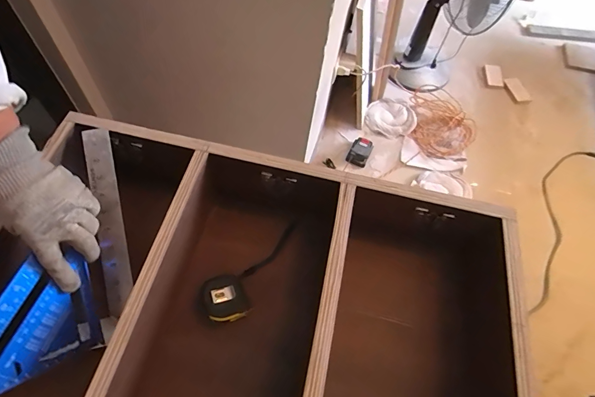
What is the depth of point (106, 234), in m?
0.506
